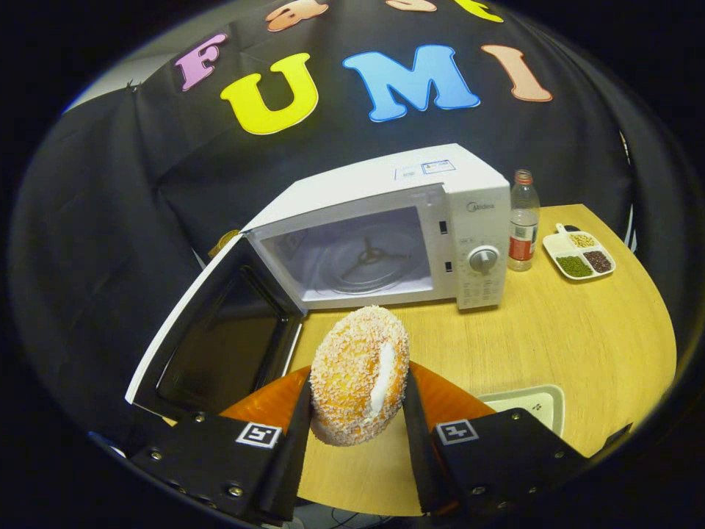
> the bottle at (523, 220) further from lens than pixel (485, 236)
Yes
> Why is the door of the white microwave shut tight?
The microwave's door isn't shut; it's hanging wide open.
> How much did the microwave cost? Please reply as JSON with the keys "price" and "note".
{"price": null, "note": "The photo doesn't show what the microwave cost."}
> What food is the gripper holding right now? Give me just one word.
Donut
